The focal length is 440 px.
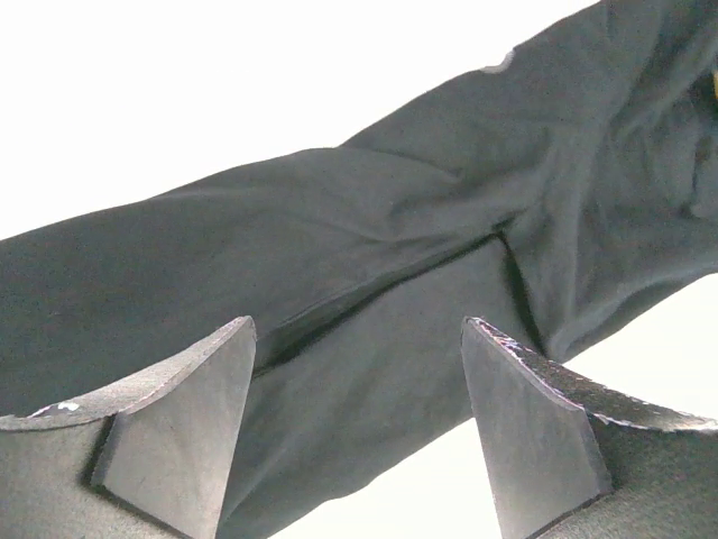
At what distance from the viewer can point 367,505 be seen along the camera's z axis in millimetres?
322

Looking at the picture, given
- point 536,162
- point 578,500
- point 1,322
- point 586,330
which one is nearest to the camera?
point 578,500

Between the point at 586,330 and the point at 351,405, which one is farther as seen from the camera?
the point at 586,330

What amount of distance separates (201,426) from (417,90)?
252mm

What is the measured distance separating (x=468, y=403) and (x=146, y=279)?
232 mm

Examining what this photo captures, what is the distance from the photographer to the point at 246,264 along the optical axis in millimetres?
259

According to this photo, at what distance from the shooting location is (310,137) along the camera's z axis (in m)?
0.273

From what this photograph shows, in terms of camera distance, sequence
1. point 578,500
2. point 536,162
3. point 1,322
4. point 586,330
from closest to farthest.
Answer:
1. point 578,500
2. point 1,322
3. point 536,162
4. point 586,330

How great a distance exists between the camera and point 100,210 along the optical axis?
0.243 metres

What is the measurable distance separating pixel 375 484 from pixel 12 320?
0.825ft

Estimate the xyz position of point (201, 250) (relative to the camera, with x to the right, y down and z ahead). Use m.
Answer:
(-0.092, -0.015, 0.253)

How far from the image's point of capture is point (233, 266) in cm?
25.7

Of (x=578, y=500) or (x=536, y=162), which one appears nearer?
(x=578, y=500)

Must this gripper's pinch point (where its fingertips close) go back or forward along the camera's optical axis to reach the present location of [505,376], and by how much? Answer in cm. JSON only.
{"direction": "back", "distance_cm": 4.5}

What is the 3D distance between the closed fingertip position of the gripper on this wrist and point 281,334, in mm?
133

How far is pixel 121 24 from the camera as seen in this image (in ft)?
0.781

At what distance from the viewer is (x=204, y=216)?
251 millimetres

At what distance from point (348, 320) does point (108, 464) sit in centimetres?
22.3

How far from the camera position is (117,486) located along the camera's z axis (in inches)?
2.65

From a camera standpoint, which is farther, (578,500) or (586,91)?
(586,91)

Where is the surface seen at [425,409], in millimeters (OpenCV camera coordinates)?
(45, 94, 312)

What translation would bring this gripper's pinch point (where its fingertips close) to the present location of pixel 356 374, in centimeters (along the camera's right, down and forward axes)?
(-0.2, 4.8, 14.4)

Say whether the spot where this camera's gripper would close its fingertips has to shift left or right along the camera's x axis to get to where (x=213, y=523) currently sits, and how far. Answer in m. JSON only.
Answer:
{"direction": "left", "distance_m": 0.036}

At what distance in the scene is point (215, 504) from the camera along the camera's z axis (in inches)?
4.44

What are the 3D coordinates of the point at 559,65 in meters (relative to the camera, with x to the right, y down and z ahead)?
(0.136, -0.145, 0.299)

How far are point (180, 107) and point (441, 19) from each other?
17.4 cm

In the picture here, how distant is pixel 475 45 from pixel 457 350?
208 millimetres
